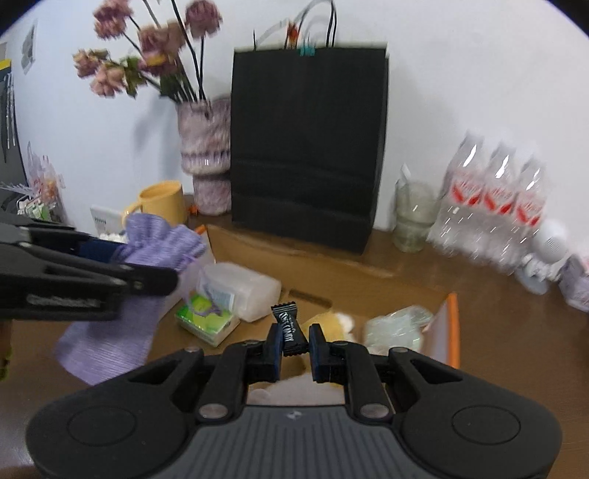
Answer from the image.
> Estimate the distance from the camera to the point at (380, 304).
31.3 cm.
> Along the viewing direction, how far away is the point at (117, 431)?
4.1 cm.
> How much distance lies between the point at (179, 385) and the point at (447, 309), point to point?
26.8 cm.
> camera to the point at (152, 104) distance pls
58.8 cm.
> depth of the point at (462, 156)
36.3 cm.
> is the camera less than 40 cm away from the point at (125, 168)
No.
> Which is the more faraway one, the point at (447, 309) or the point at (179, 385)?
The point at (447, 309).
